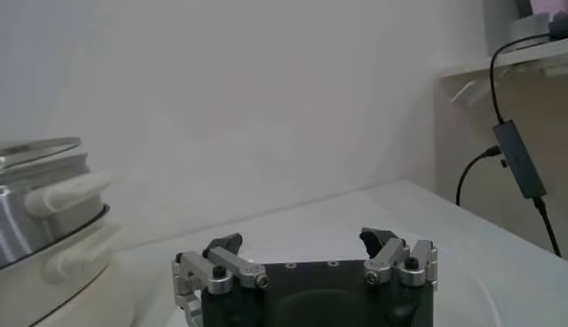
Point (328, 186) — depth?
(A) 654 mm
(B) 1171 mm
A

Tell me how far into the scene point (157, 168) sits, measured from the camera.
(A) 413 mm
(B) 275 mm
(C) 619 mm
C

the camera and point (512, 83) less than 200 mm apart?
(A) Yes
(B) No
B

Where along the depth axis is point (106, 78), counting from the camera?
(A) 2070 mm
(B) 573 mm
(C) 879 mm
(D) 1349 mm
B

If I'm looking through this camera, how far away is point (453, 47)?
(A) 602 mm
(B) 315 mm
A

How long would a straight line from point (104, 128) to point (157, 168) be?
(A) 129 mm
(B) 38 mm
(C) 20 mm
(D) 70 mm
A

Between point (453, 47) and point (512, 83), how far is it?
(A) 60 mm
(B) 135 mm
(C) 90 mm
B

